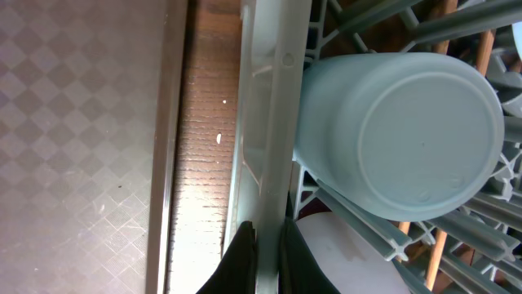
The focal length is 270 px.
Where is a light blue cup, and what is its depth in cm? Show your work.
Position in the image: (400, 138)
Edge pixels: (399, 54), (399, 220)
Apparent size = 220 − 54 = 166 px
Actual size ≈ 5.3 cm
Depth = focal length × actual size ÷ apparent size = 270 × 5.3 ÷ 166 = 8.6 cm
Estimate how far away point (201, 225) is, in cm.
18.7
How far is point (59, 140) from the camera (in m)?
0.163
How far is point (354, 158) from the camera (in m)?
0.081
